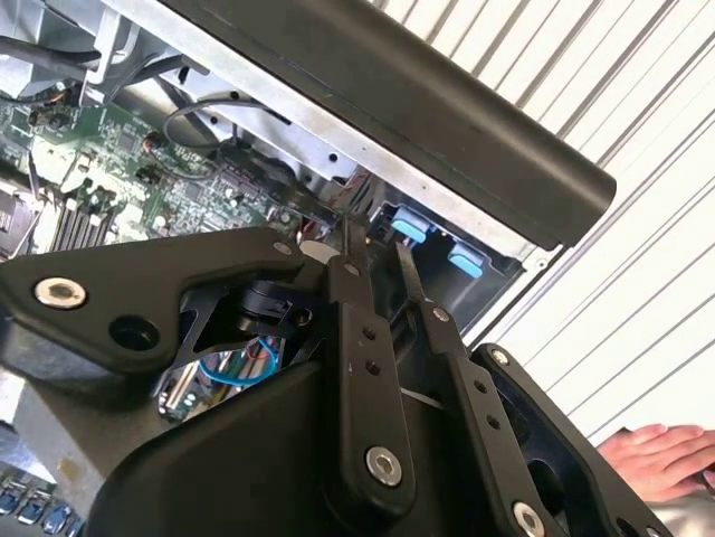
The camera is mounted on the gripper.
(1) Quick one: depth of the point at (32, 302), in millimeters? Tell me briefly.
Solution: The point at (32, 302) is at a depth of 64 mm.
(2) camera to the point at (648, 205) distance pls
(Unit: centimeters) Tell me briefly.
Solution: The camera is separated from the point at (648, 205) by 33.4 cm.
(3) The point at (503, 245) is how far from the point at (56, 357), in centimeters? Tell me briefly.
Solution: The Euclidean distance from the point at (56, 357) to the point at (503, 245) measures 16.4 cm.
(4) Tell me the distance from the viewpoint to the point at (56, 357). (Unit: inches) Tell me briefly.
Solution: In camera coordinates, the point at (56, 357) has a depth of 2.5 in.
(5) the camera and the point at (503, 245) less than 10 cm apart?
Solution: Nope.
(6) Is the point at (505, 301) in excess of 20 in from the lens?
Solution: Nope.
